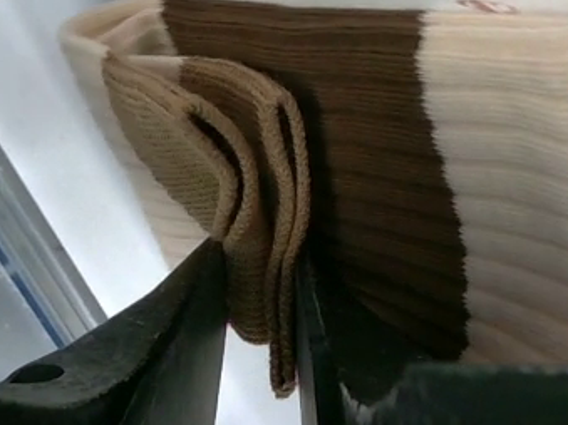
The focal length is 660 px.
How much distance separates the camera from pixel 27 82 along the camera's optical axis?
0.700ft

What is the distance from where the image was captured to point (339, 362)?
0.081m

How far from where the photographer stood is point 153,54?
130mm

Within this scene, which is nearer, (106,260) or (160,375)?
(160,375)

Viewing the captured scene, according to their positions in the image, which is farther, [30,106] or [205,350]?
[30,106]

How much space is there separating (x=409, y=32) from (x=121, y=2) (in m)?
0.069

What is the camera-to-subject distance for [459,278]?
11.5 cm

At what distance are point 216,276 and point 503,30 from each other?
0.235 ft

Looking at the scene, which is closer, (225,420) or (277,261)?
(277,261)

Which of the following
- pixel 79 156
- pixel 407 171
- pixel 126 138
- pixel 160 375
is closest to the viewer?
pixel 160 375

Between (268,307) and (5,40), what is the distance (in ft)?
0.447

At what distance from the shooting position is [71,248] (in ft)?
0.900

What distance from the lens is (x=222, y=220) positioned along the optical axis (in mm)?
124

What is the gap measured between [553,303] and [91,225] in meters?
0.180

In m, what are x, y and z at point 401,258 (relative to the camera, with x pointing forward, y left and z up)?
(0.119, -0.021, -0.008)

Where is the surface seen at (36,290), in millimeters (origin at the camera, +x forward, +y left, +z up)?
(340, 127, -40)

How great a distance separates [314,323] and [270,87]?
0.039 meters

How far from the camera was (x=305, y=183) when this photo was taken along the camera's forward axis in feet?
0.381

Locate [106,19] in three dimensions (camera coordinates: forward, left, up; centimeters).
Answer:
(13.4, 3.7, 4.0)

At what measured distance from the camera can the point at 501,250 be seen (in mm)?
107

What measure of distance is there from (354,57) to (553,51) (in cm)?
3.2

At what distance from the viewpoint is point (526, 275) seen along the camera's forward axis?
0.106 meters

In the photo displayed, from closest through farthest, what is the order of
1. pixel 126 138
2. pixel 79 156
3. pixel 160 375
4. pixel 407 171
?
1. pixel 160 375
2. pixel 407 171
3. pixel 126 138
4. pixel 79 156
